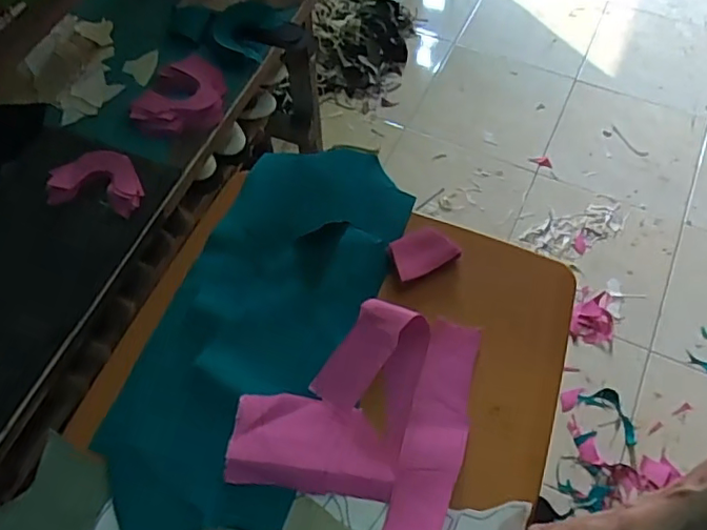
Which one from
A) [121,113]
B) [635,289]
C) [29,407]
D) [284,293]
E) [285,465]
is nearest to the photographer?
[285,465]

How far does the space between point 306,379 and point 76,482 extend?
256mm

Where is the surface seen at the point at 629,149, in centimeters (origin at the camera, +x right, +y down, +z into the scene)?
(76.8, -32.0, 167.1)

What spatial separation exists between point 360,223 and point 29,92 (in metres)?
0.69

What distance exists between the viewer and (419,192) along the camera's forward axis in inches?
65.18

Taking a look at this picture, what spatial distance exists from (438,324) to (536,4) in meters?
1.67

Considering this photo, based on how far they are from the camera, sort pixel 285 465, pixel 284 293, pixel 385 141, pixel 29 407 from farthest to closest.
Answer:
pixel 385 141 > pixel 29 407 > pixel 284 293 > pixel 285 465

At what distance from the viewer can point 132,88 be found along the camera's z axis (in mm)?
1039

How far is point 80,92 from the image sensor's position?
1056 millimetres

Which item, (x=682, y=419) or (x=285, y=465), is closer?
(x=285, y=465)

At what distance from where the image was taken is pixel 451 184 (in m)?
1.66

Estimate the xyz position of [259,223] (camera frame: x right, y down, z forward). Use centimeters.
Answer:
(-12.0, -5.3, 76.7)

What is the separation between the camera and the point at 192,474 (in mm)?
615

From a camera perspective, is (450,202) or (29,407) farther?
(450,202)

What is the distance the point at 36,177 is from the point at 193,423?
0.55m

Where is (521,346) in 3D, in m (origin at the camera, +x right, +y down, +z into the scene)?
(0.189, 0.092, 0.677)

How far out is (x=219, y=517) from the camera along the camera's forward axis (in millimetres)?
591

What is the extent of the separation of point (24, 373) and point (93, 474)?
0.26m

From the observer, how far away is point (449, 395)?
2.104ft

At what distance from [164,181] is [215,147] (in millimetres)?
342

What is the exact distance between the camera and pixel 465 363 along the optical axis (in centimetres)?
66.9

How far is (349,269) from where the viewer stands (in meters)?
0.72

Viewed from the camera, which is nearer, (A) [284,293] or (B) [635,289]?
(A) [284,293]
